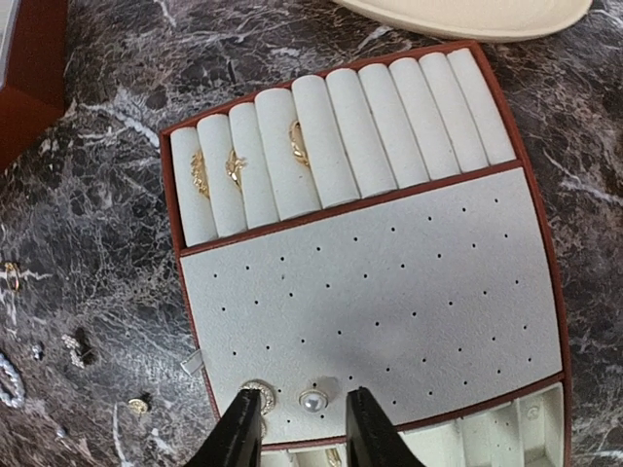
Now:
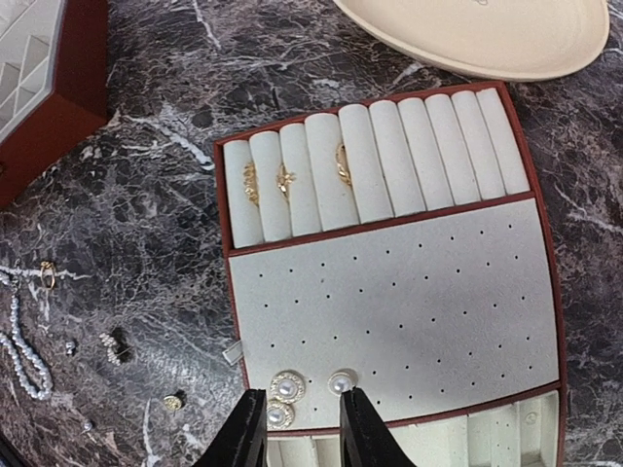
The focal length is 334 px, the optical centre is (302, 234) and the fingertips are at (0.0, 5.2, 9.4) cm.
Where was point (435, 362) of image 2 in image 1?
[420, 362]
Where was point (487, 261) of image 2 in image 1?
[472, 242]
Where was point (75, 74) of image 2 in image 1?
[30, 65]
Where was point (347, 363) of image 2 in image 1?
[318, 369]
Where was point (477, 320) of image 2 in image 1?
[465, 311]
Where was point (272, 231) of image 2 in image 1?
[225, 224]
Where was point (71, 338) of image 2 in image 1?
[37, 341]
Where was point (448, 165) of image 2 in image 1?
[420, 136]
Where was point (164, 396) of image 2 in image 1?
[130, 399]
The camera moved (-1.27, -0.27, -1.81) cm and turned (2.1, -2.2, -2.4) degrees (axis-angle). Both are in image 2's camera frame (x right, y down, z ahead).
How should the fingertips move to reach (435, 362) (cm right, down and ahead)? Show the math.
Match in image 1: (420, 362)
Lens distortion: too large to triangulate
Depth by eye: about 13.0 cm
Right of the camera: about 5.8 cm
Down from the camera: about 5.6 cm
Offset = (right, down, depth) - fingertips = (5.8, 5.6, 13.0) - (0.0, 5.2, 9.4) = (5.8, 0.4, 3.6) cm
Would the fingertips close on that exact spot? no
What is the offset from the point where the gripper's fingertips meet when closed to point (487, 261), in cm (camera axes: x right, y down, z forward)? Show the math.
Match in image 1: (472, 242)
Lens distortion: too large to triangulate
Depth by eye: about 13.0 cm
Right of the camera: about 8.0 cm
Down from the camera: about 1.2 cm
Offset = (right, down, depth) - fingertips = (8.0, 1.2, 13.0) - (0.0, 5.2, 9.4) = (8.0, -4.0, 3.6) cm
Would the fingertips close on that exact spot? no
